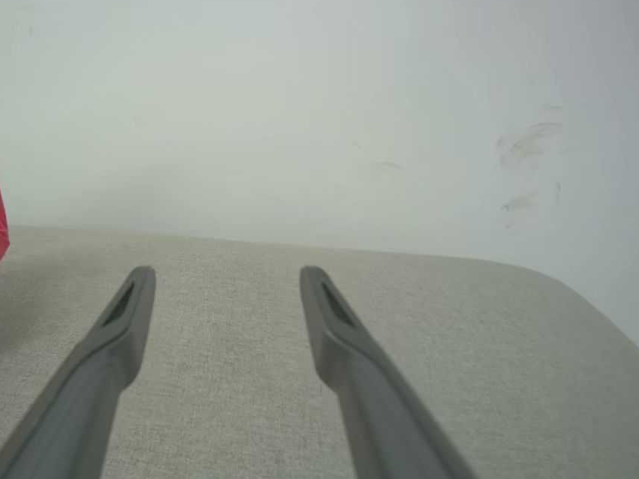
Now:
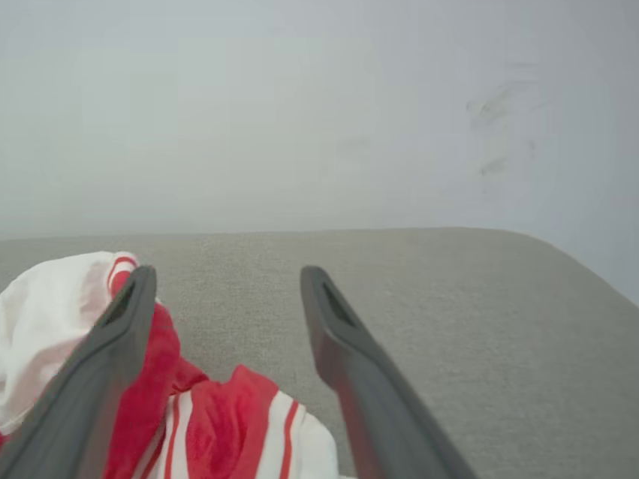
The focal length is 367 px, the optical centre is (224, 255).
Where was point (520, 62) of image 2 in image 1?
[555, 106]
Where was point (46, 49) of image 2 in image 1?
[98, 48]
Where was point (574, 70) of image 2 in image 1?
[606, 119]
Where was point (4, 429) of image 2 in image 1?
hidden
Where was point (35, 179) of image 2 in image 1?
[71, 171]
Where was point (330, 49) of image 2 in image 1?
[372, 75]
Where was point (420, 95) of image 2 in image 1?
[454, 128]
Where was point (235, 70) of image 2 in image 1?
[277, 86]
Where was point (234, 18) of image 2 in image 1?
[282, 37]
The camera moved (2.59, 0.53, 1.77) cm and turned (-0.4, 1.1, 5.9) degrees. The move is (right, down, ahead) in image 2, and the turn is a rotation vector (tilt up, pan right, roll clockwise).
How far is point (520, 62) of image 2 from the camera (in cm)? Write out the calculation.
Same point in image 1: (555, 106)
Lens distortion: too large to triangulate
Depth ≈ 46.9 cm
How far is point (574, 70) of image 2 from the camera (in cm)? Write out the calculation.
Same point in image 1: (606, 119)
Lens distortion: too large to triangulate
Depth ≈ 46.6 cm
